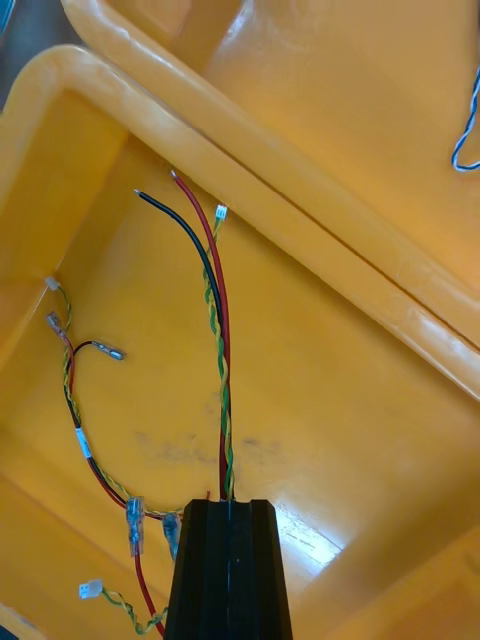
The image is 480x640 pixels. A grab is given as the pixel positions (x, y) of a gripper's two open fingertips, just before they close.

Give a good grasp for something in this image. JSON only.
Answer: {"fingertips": [[41, 335], [83, 317]]}

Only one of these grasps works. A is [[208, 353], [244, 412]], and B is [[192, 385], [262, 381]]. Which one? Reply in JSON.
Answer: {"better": "B", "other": "slips"}

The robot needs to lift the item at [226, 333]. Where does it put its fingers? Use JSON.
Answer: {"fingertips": [[204, 377], [248, 382]]}

